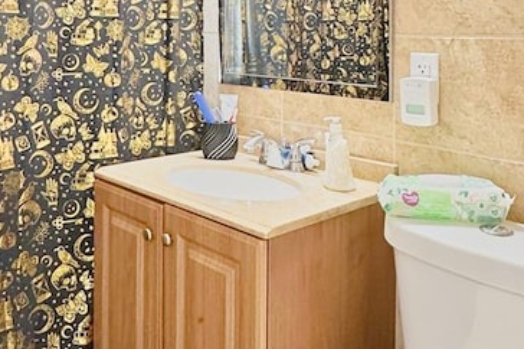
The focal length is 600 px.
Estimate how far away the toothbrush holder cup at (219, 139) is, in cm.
181.2
